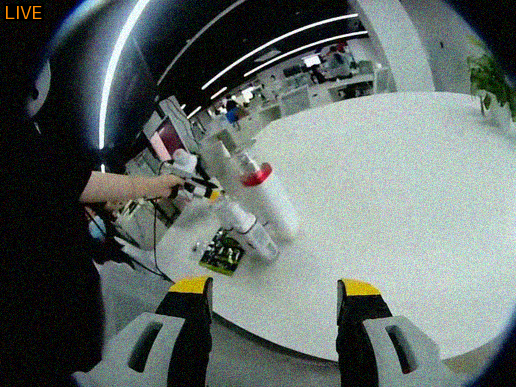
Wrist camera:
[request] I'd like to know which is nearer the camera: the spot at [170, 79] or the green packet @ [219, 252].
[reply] The green packet @ [219, 252].
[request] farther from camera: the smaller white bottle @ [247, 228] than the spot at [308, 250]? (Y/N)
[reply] N.
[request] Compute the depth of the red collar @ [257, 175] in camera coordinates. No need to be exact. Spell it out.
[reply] Two hundred nine millimetres.
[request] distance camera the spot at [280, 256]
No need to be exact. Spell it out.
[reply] Two hundred sixty-one millimetres.
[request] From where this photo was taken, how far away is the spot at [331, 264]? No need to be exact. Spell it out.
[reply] Two hundred eleven millimetres.
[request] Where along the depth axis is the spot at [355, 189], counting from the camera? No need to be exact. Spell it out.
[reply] Two hundred ninety-four millimetres.
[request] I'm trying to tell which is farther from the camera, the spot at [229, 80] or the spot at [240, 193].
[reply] The spot at [229, 80].
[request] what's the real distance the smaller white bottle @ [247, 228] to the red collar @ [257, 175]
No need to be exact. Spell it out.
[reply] Sixty-eight millimetres.
